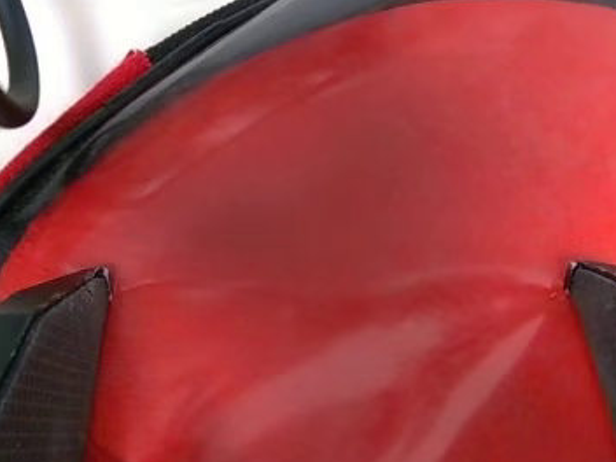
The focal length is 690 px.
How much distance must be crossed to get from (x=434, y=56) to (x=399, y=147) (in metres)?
0.020

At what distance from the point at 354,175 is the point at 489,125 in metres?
0.025

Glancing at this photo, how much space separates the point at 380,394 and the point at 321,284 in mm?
18

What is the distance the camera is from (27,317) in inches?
2.89

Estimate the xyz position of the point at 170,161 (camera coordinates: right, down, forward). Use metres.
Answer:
(-0.022, -0.011, 0.109)

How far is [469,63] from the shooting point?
4.80 inches

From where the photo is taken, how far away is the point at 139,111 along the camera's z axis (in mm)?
114

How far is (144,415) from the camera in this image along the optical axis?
0.091 m

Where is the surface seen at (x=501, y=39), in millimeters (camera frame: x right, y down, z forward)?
(34, -34, 125)

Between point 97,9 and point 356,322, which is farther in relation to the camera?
point 97,9

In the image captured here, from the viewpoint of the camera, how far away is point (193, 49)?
0.403 feet

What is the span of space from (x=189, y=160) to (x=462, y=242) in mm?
45

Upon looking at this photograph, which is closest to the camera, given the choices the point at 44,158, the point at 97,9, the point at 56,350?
the point at 56,350

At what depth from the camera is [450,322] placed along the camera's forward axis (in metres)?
0.101

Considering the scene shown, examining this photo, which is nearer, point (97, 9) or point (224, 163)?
point (224, 163)

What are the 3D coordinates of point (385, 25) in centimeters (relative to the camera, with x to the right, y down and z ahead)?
(1.4, -3.7, 12.5)

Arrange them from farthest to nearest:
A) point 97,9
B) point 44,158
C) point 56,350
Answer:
point 97,9 → point 44,158 → point 56,350

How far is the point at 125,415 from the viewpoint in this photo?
0.091 m

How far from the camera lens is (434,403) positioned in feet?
0.313

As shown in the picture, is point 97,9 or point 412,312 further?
point 97,9

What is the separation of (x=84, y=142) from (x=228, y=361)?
0.147 ft

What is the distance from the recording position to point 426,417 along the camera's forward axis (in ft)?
0.310

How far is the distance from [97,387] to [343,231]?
4.3 cm
